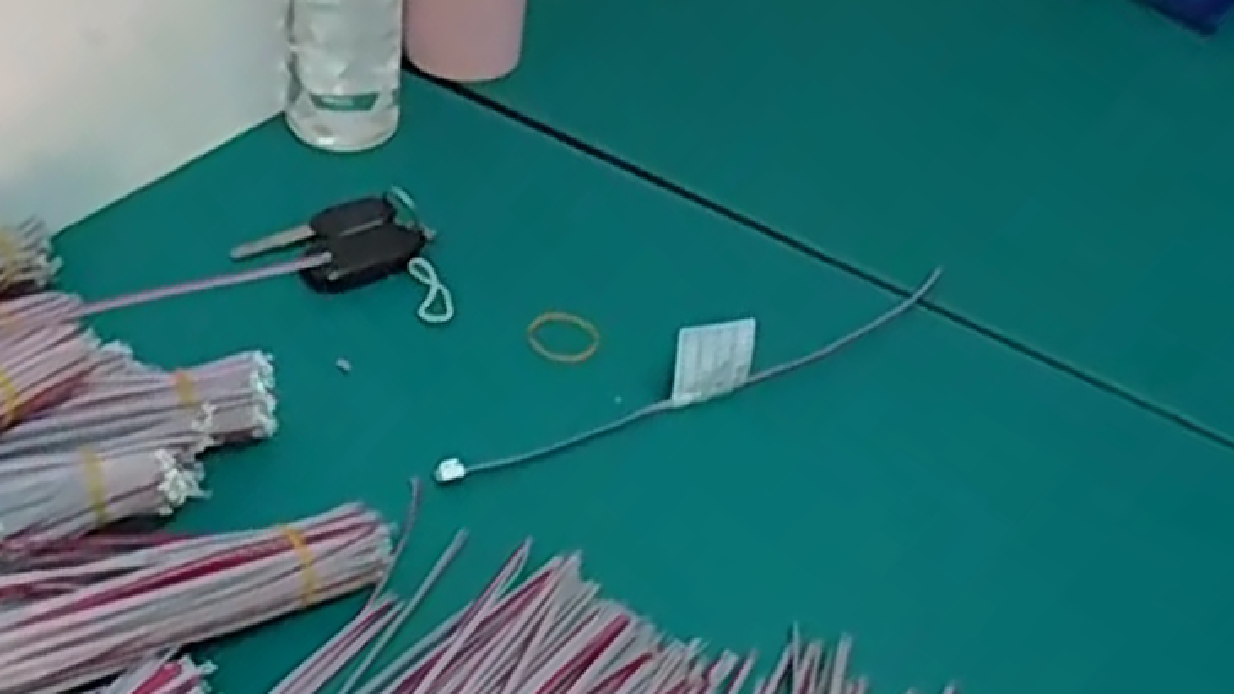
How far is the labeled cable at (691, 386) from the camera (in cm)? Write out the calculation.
Opposite edges: (441, 462), (931, 290)
Real span ≈ 22.4 cm
Span in pixels = √((931 − 441)² + (462 − 290)²) = 519 px
Focal length ≈ 1350 px
Depth = focal length × real span / span in pixels = 1350 × 22.4 / 519 = 58.3 cm
